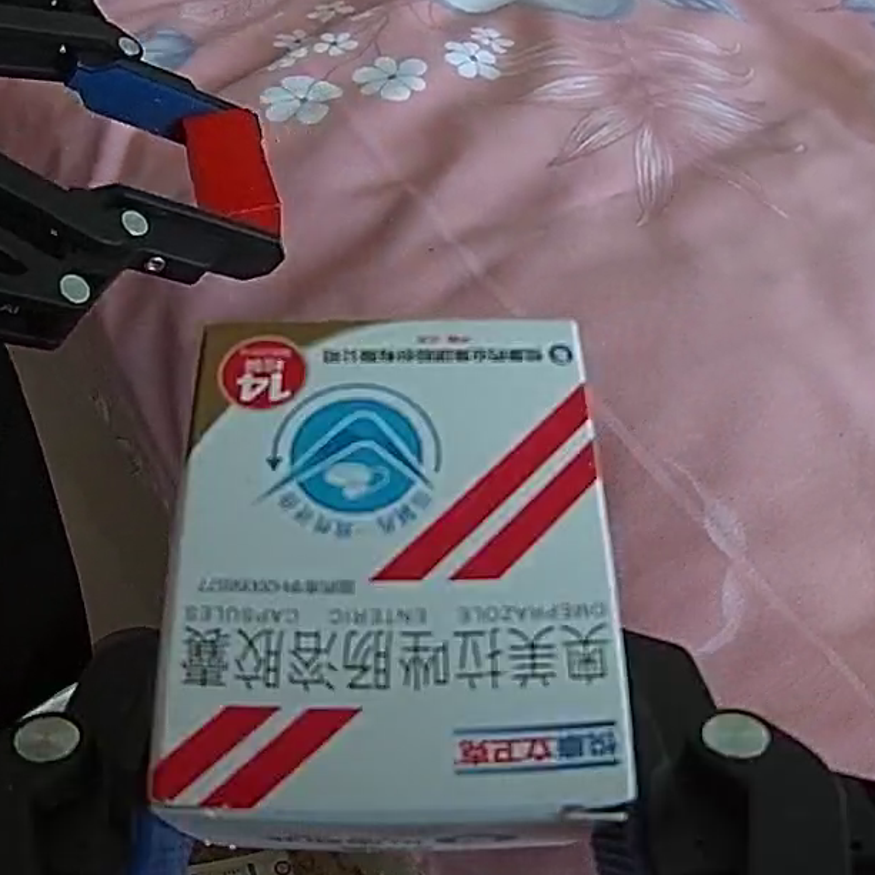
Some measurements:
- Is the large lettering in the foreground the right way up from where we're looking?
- No, the lettering is upside down.
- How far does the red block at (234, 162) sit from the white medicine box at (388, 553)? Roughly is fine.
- 17cm.
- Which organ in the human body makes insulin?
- the pancreas
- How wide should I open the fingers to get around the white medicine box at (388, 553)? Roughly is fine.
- 4cm.
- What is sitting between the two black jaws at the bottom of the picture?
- a medicine box
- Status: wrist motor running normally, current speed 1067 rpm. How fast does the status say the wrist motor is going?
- 1067 rpm
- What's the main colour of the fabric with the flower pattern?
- pink
